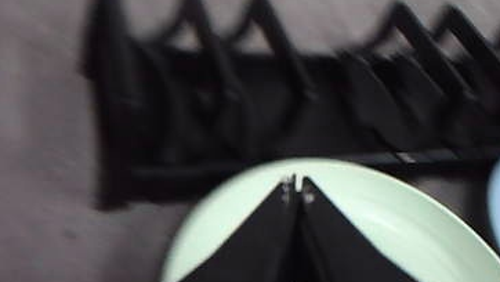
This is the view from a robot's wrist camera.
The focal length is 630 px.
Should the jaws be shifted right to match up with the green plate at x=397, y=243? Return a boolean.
true
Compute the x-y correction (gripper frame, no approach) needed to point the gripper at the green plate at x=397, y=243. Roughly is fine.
right by 0.06 m; down by 0.15 m
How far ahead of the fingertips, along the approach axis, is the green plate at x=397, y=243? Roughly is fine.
0.19 m
